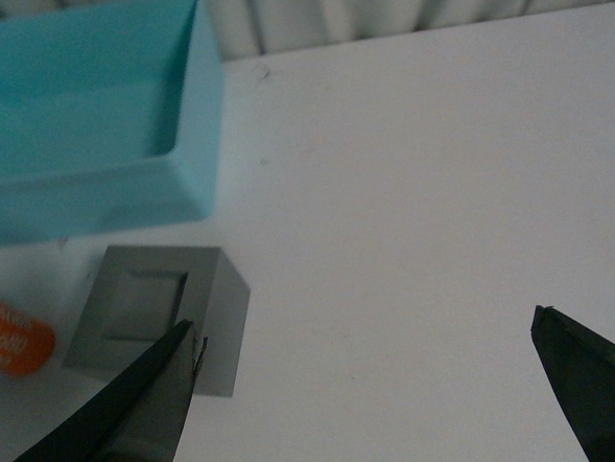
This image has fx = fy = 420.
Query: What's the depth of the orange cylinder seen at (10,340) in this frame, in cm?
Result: 31.9
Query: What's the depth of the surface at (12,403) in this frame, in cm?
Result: 34.3
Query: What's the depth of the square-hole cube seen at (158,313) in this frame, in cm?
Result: 28.6
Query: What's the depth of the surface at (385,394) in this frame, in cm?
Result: 30.5
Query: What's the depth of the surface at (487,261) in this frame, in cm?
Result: 34.5
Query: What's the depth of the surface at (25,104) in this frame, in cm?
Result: 53.7
